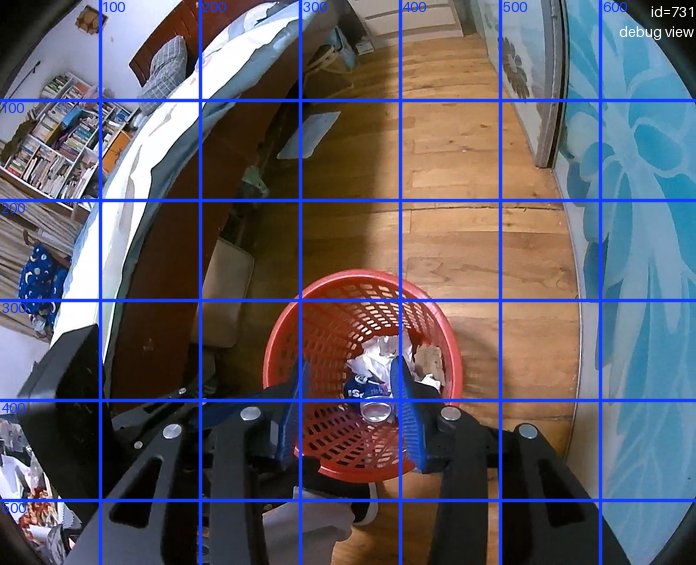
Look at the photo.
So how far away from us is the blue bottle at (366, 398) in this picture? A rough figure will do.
About 459 millimeters from the camera.
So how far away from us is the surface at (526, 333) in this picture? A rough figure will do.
It's roughly 447 millimeters from the lens.
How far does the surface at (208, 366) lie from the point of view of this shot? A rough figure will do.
It's roughly 697 millimeters from the lens.
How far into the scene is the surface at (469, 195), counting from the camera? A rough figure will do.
Roughly 578 millimeters.
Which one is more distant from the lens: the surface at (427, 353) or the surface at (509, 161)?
Farther: the surface at (509, 161)
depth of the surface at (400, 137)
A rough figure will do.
Depth: 720 millimeters.
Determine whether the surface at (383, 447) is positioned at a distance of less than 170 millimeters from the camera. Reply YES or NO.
NO
